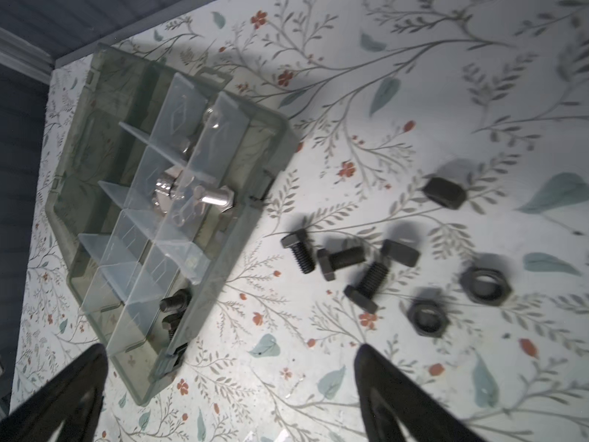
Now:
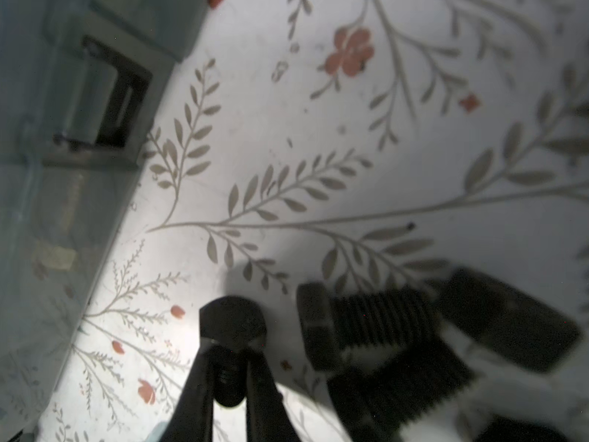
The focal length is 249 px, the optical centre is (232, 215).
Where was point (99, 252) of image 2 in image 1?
[242, 245]
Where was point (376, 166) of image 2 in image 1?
[359, 207]
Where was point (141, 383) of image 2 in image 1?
[255, 314]
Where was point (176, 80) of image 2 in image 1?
[280, 176]
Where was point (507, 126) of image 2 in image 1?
[399, 193]
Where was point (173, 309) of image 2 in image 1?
[275, 272]
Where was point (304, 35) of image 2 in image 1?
[330, 163]
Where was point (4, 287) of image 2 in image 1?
[225, 247]
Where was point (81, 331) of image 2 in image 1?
[222, 291]
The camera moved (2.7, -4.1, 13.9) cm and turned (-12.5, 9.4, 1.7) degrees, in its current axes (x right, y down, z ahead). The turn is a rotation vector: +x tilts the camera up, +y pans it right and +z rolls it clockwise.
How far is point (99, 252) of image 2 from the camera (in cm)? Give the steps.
Match in image 1: (242, 245)
Lens distortion: small
With the camera's turn undone = (242, 245) rotated by (12.5, -9.4, -1.7) degrees = (201, 191)
Shift in x = 201 - 99 = 102 px
Pixels from centre = 201 - 232 = -31 px
Depth = (focal length * move right - pixels from centre * move ahead) / shift = (249 * 2.7 - (-31) * 13.9) / 102 = (672.3 - (-430.9)) / 102 = 1103.2 / 102 = 10.8 cm
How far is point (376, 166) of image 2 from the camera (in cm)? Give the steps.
Match in image 1: (359, 207)
Lens distortion: small
With the camera's turn undone = (359, 207) rotated by (12.5, -9.4, -1.7) degrees = (313, 151)
Shift in x = 313 - 376 = -63 px
Pixels from centre = 313 - 232 = 81 px
Depth = (focal length * move right - pixels from centre * move ahead) / shift = (249 * 2.7 - 81 * 13.9) / (-63) = (672.3 - 1125.9) / (-63) = -453.6 / (-63) = 7.2 cm
